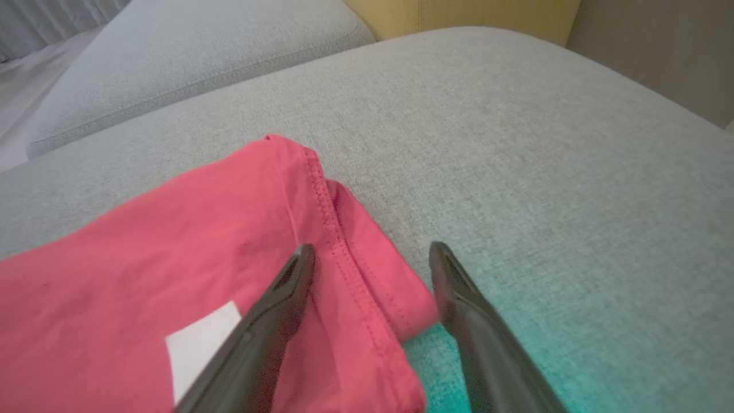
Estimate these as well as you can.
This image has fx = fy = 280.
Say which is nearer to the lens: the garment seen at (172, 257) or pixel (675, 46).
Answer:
the garment seen at (172, 257)
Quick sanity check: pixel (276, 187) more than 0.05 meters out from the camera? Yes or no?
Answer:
yes
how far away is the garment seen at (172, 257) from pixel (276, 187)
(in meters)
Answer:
0.050 meters
